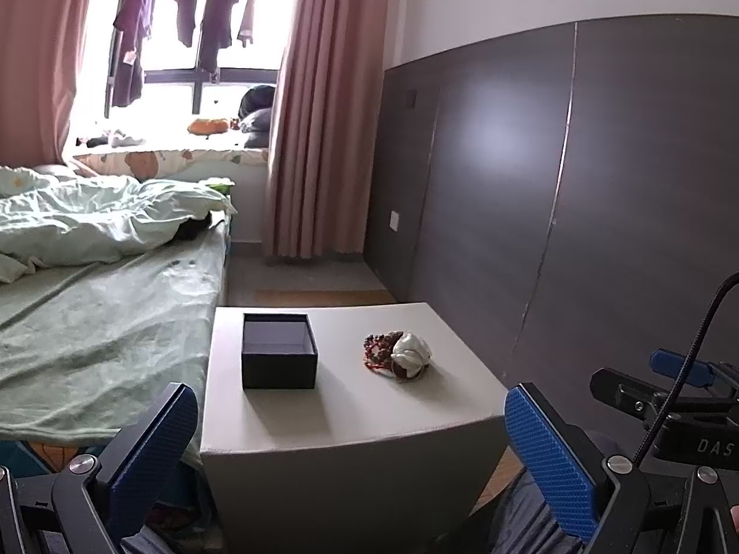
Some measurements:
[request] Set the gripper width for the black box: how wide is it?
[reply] It measures about 10.2 cm.
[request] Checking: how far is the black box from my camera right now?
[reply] Depth: 46.6 cm.
